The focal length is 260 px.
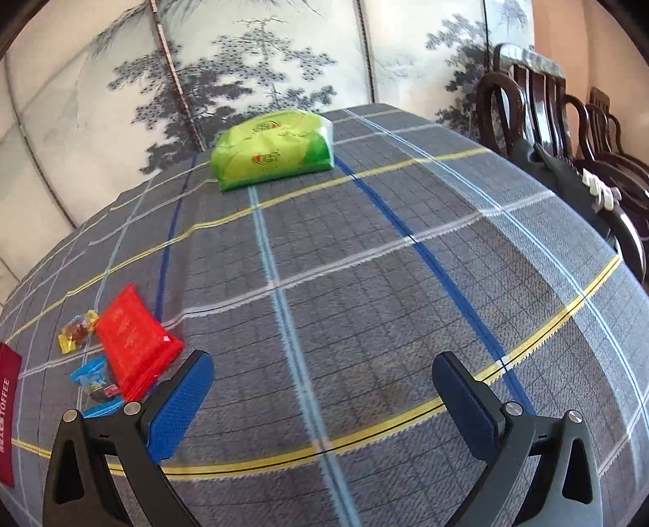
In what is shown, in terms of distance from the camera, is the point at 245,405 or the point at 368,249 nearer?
the point at 245,405

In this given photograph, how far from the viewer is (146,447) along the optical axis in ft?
0.140

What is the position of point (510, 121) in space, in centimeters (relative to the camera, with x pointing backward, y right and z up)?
(-56.2, 57.5, 45.1)

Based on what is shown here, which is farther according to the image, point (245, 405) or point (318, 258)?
point (318, 258)

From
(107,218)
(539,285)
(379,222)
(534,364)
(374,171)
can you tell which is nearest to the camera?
(534,364)

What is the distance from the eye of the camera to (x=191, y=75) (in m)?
0.422

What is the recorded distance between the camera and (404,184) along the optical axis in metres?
0.237

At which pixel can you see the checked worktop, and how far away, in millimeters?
(363, 295), 158 millimeters

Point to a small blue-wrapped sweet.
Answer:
(94, 377)

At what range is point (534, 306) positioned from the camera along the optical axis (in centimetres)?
12.4

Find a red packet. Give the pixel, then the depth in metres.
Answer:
[131,342], 0.143 metres

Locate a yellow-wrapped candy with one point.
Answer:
(76, 331)

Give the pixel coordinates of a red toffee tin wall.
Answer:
(3, 417)

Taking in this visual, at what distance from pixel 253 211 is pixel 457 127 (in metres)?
0.890

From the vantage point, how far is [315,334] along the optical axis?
0.477 ft

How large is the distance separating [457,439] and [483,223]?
0.538 feet

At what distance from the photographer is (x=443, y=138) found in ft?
1.024

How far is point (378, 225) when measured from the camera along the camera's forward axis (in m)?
0.200

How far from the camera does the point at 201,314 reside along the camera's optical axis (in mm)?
166

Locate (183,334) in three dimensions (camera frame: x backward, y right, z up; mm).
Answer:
(-155, -97, -48)

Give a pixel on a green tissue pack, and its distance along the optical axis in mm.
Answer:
(274, 150), 255 mm

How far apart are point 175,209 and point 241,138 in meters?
0.125

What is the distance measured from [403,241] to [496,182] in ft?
0.493
